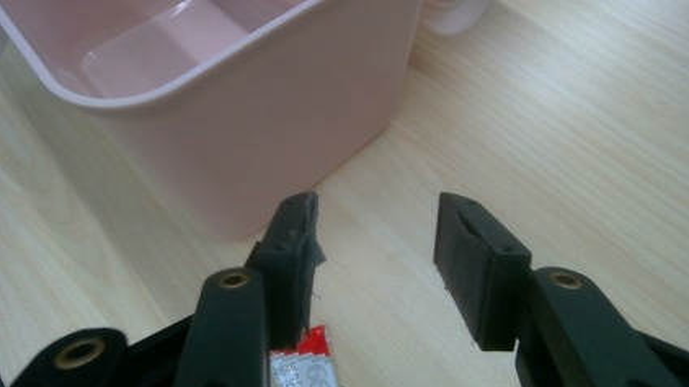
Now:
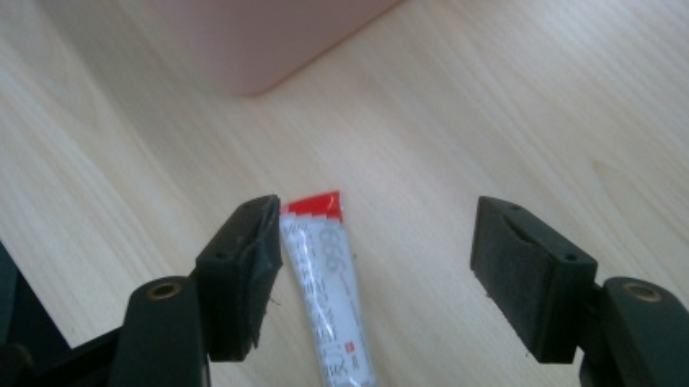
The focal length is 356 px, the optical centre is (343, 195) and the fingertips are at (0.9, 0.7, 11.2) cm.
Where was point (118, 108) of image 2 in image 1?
[126, 261]
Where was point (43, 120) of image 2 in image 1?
[61, 278]
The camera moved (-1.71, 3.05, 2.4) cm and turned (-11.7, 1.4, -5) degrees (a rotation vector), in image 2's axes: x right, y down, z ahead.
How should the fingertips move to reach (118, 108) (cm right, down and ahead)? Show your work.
Same point in image 1: (126, 261)
Lens distortion: small
Corrected for the turn = (126, 261) rotated by (11.7, -1.4, 5) degrees = (115, 169)
Disparity in y = 169 − 108 = 61 px
Pixels from centre = 169 − 195 = -26 px
Depth = (focal length × move down − pixels from centre × move ahead) / disparity = (356 × 3.05 − (-26) × 2.4) / 61 = (1085.8 − (-62.4)) / 61 = 1148.2 / 61 = 18.8 cm
Right of the camera ≈ -12.0 cm
Down from the camera ≈ -4.7 cm
From the fingertips = (right, down, depth) − fingertips = (-12.0, -4.7, 18.8) − (0.9, 0.7, 11.2) = (-12.9, -5.4, 7.6) cm
Between the fingers? no
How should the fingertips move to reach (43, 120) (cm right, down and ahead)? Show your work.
Same point in image 1: (61, 278)
Lens distortion: small
Corrected for the turn = (61, 278) rotated by (11.7, -1.4, 5) degrees = (49, 180)
Disparity in y = 180 − 120 = 60 px
Pixels from centre = 180 − 195 = -15 px
Depth = (focal length × move down − pixels from centre × move ahead) / disparity = (356 × 3.05 − (-15) × 2.4) / 60 = (1085.8 − (-36)) / 60 = 1121.8 / 60 = 18.7 cm
Right of the camera ≈ -16.0 cm
Down from the camera ≈ -4.0 cm
From the fingertips = (right, down, depth) − fingertips = (-16.0, -4.0, 18.7) − (0.9, 0.7, 11.2) = (-16.9, -4.7, 7.5) cm
Between the fingers? no
